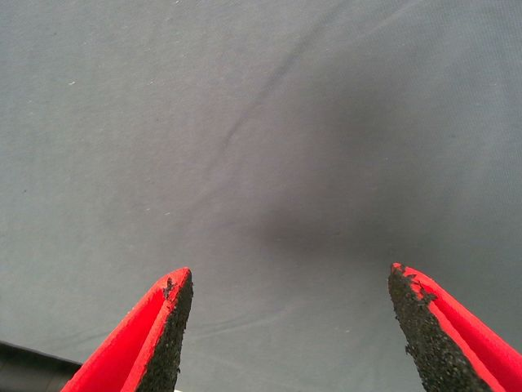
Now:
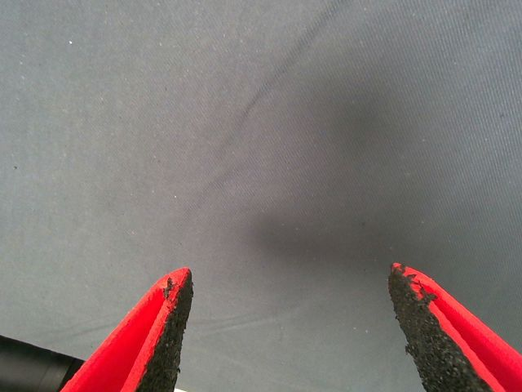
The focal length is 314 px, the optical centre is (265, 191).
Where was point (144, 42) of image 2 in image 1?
[137, 81]
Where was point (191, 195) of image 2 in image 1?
[182, 212]
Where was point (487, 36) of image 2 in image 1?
[433, 70]
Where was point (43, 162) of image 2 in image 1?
[49, 186]
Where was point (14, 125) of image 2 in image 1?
[23, 154]
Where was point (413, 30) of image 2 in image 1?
[370, 66]
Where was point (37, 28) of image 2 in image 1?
[44, 71]
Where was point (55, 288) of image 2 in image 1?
[60, 299]
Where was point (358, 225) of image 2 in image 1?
[333, 235]
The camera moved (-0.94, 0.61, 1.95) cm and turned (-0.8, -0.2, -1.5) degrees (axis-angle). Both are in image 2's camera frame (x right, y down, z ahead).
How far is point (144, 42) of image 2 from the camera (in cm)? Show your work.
Same point in image 1: (137, 81)
Lens distortion: small
With the camera's turn undone = (137, 81) rotated by (0.8, 0.2, 1.5) degrees = (141, 73)
Shift in y = 73 - 42 = 31 px
Pixels from centre = 73 - 191 = -118 px
Depth = (focal length * move down - pixels from centre * move ahead) / shift = (314 * 0.61 - (-118) * 1.95) / 31 = (191.54 - (-230.1)) / 31 = 421.64 / 31 = 13.6 cm
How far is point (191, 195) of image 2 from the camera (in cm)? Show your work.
Same point in image 1: (182, 212)
Lens distortion: small
With the camera's turn undone = (182, 212) rotated by (0.8, 0.2, 1.5) degrees = (183, 205)
Shift in y = 205 - 195 = 10 px
Pixels from centre = 205 - 191 = 14 px
Depth = (focal length * move down - pixels from centre * move ahead) / shift = (314 * 0.61 - 14 * 1.95) / 10 = (191.54 - 27.3) / 10 = 164.24 / 10 = 16.4 cm
